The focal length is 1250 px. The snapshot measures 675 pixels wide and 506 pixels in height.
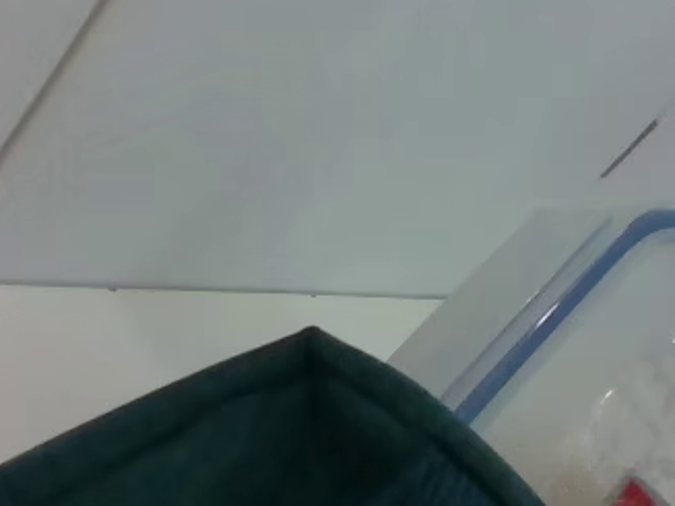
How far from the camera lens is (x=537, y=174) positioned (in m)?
0.652

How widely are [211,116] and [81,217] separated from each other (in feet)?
0.208

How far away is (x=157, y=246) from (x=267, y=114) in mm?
79

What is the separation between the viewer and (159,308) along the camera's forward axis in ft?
1.783

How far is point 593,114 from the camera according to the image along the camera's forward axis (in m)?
0.628

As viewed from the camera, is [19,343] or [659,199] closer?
[19,343]

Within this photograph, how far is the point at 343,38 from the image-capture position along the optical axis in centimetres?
47.1

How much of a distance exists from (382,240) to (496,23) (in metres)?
0.146

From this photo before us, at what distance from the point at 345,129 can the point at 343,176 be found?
36 millimetres

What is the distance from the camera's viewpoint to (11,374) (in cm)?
45.5

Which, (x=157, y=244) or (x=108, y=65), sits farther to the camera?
(x=157, y=244)

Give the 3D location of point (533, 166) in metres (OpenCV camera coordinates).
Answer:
(0.100, -0.044, 0.643)

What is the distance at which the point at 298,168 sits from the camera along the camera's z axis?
52.8cm

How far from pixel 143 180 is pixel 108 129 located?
4.0 cm

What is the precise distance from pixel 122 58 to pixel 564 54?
22.8 cm

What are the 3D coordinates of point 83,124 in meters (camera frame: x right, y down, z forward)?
(-0.088, -0.044, 0.435)

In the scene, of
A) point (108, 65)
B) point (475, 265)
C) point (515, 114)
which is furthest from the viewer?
point (475, 265)

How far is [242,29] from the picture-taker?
43.8 centimetres

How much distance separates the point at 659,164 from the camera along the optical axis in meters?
0.724

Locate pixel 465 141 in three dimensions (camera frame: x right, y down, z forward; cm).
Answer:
(5.9, -5.2, 58.3)

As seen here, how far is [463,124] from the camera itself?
0.571 meters

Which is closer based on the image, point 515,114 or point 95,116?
point 95,116

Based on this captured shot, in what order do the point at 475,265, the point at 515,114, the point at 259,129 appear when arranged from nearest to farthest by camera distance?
1. the point at 259,129
2. the point at 515,114
3. the point at 475,265
